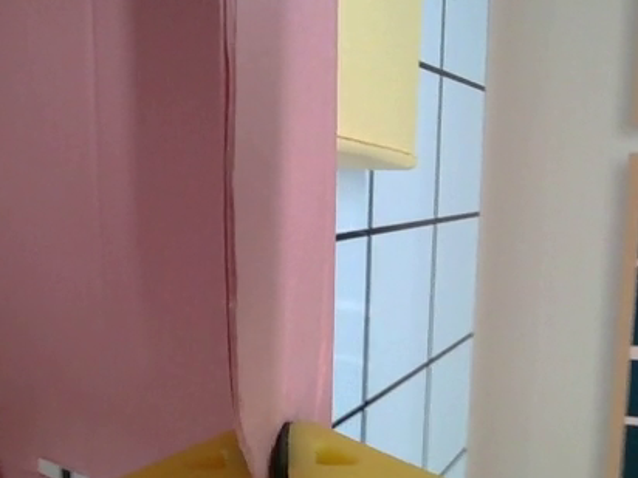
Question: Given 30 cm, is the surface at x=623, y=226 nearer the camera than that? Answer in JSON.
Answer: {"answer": false}

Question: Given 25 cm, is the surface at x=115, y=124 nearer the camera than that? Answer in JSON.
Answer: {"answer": true}

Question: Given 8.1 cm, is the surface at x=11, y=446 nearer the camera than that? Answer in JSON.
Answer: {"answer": false}

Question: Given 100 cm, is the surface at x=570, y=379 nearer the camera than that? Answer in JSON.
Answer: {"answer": true}

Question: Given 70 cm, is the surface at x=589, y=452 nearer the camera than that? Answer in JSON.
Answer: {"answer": true}

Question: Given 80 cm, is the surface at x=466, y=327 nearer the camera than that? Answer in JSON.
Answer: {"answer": true}

